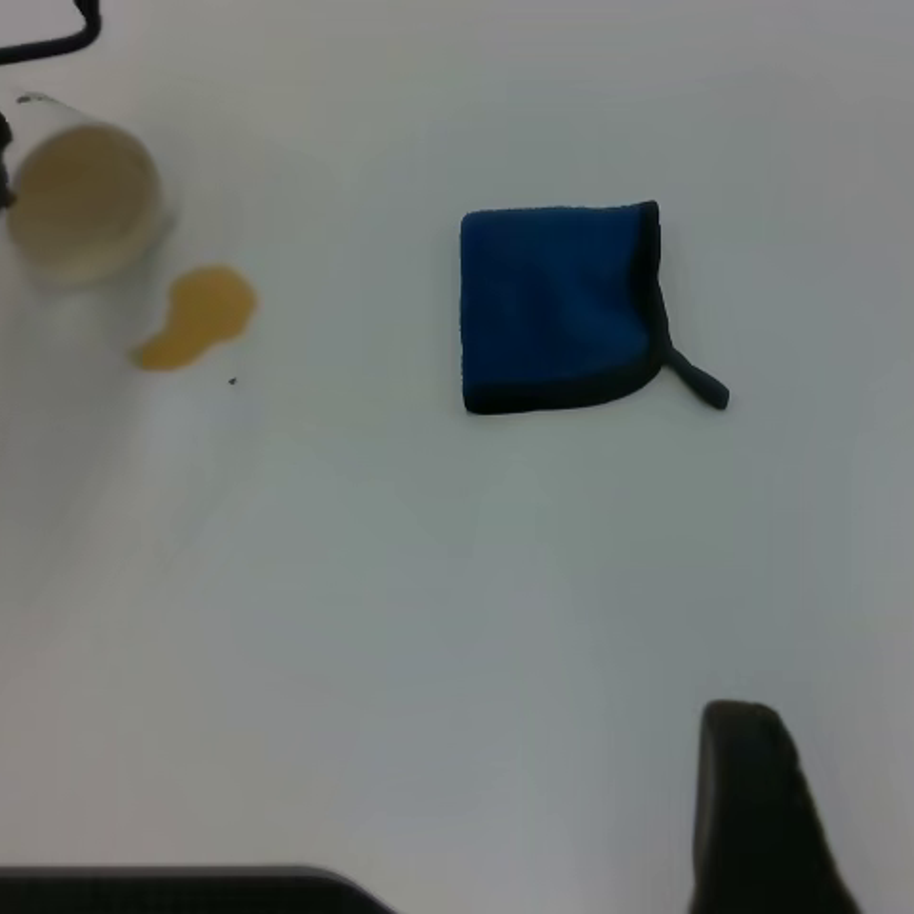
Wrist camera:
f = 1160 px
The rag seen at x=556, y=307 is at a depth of 60cm.
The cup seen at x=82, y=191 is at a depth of 63cm.
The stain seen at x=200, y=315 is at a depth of 62cm.
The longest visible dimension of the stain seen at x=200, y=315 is 7cm.
